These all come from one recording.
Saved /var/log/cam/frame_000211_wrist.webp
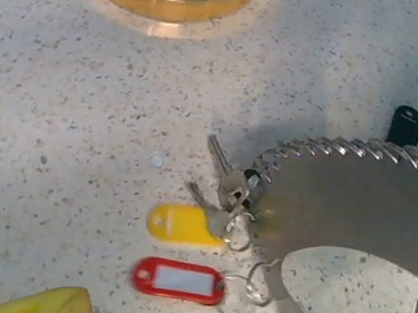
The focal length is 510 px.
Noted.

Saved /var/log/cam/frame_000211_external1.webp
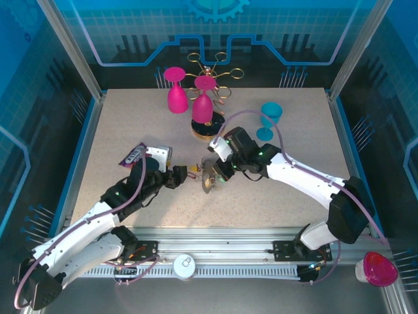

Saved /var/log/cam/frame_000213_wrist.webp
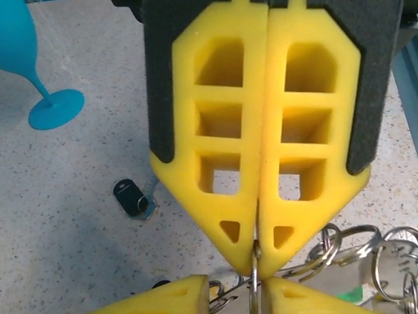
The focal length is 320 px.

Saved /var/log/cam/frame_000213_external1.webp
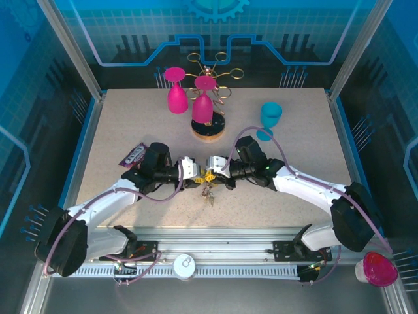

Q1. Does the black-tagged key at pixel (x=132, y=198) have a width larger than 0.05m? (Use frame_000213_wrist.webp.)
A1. no

